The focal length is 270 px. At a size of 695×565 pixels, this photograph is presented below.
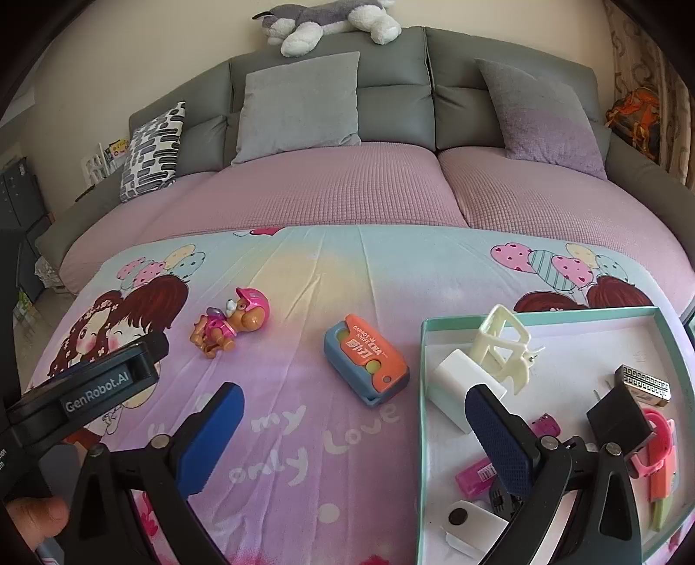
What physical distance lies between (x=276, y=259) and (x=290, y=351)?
0.14 meters

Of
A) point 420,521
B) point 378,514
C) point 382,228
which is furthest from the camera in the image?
point 382,228

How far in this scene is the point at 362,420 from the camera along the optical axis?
174 millimetres

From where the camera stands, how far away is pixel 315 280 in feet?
0.90

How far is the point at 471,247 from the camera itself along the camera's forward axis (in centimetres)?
28.8

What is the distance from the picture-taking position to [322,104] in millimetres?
612

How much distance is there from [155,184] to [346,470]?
45.38 inches

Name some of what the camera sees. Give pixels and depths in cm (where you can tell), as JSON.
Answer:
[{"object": "cream hair clip", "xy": [507, 343], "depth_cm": 14.1}, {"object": "white charger block", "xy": [455, 379], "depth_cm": 14.1}, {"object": "teal tray", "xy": [424, 435]}, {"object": "patterned gold case", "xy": [642, 383]}, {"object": "black plug adapter", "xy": [619, 420]}, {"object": "orange-and-blue utility knife", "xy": [368, 362], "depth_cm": 18.5}]

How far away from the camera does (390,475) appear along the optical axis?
0.477ft

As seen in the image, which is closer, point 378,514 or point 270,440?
point 378,514

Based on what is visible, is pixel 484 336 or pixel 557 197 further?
pixel 557 197

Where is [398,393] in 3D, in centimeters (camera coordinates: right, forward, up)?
(3.3, 18.5, -6.2)

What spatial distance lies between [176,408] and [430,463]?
0.21 m

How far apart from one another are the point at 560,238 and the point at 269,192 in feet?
1.79

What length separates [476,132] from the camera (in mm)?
647

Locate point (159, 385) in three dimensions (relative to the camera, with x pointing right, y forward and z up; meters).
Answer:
(-0.190, 0.205, -0.077)

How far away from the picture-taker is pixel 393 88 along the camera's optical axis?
672 millimetres

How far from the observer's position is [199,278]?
302 mm
